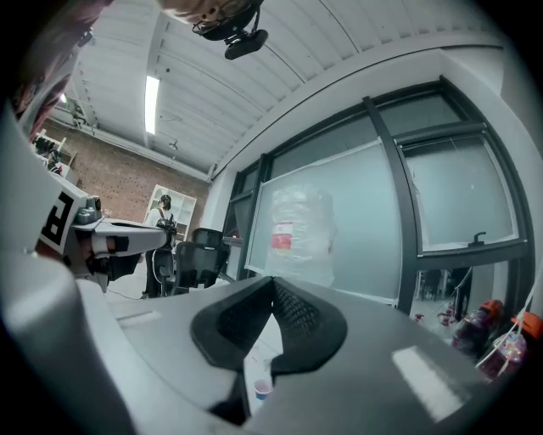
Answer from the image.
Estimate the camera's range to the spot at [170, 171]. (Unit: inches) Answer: approx. 98.6 inches
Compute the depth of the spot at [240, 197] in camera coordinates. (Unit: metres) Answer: approx. 2.162 metres
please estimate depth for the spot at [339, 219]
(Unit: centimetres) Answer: approx. 94.8 centimetres
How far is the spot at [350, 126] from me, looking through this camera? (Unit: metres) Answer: approx. 1.134 metres
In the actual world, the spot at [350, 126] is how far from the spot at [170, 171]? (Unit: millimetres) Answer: approx. 3619 millimetres
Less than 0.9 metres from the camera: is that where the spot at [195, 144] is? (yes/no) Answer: no
